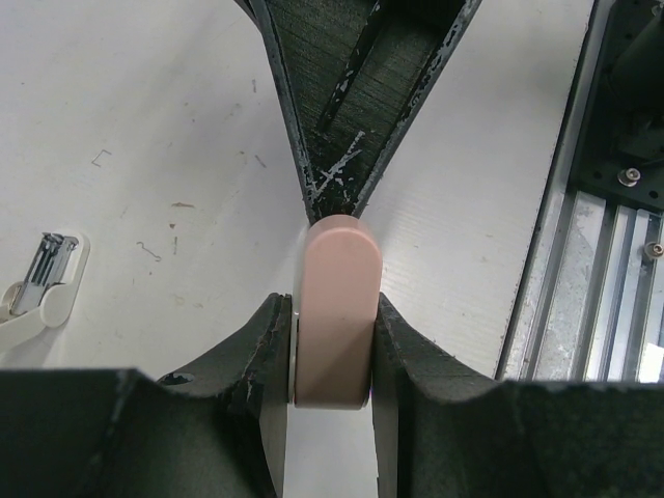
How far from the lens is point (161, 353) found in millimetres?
251

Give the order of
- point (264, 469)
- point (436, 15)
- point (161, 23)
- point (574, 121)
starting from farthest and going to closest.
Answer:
point (161, 23) > point (574, 121) > point (436, 15) > point (264, 469)

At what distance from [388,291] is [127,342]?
16.9 centimetres

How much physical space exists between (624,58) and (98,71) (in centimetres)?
40.2

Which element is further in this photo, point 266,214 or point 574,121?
point 574,121

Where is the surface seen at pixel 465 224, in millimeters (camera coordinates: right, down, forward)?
(92, -20, 281)

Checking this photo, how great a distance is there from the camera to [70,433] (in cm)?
3.1

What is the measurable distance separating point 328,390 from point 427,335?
15.5 cm

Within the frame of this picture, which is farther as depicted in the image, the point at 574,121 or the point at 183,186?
the point at 574,121

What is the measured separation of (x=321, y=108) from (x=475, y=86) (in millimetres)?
242

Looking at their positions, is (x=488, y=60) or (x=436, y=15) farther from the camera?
(x=488, y=60)

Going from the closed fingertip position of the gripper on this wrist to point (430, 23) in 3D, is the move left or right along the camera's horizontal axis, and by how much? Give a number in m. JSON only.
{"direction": "right", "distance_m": 0.028}

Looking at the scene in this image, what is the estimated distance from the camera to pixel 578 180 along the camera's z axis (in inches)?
11.40

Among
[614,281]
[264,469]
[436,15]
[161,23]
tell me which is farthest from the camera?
[161,23]

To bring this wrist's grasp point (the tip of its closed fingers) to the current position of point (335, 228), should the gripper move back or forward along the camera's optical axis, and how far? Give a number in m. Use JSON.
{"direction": "back", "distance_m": 0.039}

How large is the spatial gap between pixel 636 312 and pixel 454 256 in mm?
124

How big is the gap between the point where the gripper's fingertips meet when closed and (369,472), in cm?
13.7

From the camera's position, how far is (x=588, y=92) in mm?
319

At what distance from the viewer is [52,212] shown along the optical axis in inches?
11.06

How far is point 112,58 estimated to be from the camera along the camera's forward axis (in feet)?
1.064

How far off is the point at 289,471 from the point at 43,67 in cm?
35.3

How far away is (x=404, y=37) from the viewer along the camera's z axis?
0.394 feet

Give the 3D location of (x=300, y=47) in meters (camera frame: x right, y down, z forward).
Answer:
(-0.010, -0.062, 0.122)

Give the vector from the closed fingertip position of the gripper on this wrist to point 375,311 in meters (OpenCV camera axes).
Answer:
(0.012, -0.002, -0.035)

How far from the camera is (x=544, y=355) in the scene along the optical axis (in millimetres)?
257

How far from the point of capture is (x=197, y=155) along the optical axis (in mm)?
297

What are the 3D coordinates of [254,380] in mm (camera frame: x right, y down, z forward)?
(-14, 23, 73)
